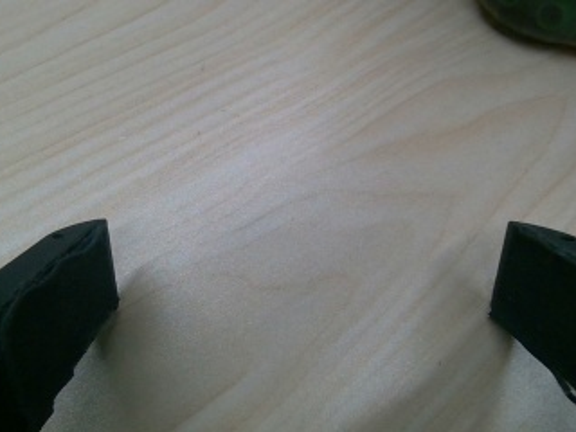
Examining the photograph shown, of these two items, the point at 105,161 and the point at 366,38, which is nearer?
the point at 105,161

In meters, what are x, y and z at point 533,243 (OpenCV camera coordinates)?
(0.047, 0.005, 0.077)

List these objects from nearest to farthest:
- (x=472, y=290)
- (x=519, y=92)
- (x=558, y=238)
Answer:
(x=558, y=238)
(x=472, y=290)
(x=519, y=92)

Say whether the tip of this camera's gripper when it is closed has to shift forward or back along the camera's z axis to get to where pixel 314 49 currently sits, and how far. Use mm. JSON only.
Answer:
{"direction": "forward", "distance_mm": 21}

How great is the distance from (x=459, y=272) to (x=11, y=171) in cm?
12.8

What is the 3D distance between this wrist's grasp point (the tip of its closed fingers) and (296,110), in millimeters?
42

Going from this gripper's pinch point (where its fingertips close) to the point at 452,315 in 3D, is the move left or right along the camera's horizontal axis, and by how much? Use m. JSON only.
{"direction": "right", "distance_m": 0.036}

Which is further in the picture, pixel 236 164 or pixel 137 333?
pixel 236 164

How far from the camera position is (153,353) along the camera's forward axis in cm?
9.0

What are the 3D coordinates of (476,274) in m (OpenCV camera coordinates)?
(0.048, 0.015, 0.101)

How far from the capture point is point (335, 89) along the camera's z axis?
12.8 centimetres

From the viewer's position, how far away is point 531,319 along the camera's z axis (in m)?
0.08

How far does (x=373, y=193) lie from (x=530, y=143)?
0.170 feet

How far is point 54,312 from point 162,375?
0.110 feet

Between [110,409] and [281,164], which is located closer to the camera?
[110,409]

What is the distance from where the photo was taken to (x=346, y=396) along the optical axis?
0.288ft

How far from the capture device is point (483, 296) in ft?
0.33

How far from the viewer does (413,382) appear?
9.0 cm

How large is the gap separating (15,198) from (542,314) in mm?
131

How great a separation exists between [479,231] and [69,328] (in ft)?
0.33

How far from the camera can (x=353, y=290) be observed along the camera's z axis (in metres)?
0.10

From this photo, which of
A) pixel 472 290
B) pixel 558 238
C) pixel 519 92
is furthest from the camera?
pixel 519 92

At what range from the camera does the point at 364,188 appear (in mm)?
111

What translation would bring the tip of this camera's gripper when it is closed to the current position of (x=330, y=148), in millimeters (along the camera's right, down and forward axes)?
(9, -28, 3)

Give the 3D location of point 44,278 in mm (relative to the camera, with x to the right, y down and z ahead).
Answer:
(-40, 10, 62)

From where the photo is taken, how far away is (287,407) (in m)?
0.09
